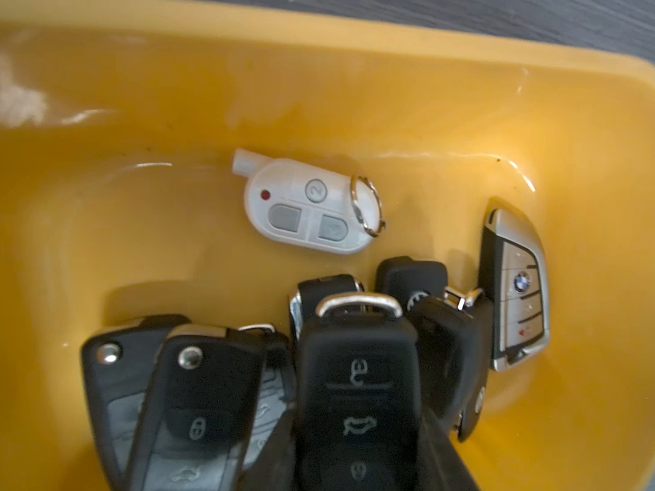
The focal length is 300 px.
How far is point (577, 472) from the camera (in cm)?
12.8
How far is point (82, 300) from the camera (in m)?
0.099
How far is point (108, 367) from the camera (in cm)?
9.0
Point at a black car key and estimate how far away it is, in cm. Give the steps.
Pixel: (193, 430)
Endpoints: (139, 422), (246, 449)
Size in pixels = √((246 - 139)² + (449 - 422)²) = 110 px
Actual size ≈ 3.1 cm
Distance = focal length × actual size / size in pixels = 300 × 3.1 / 110 = 8.5 cm
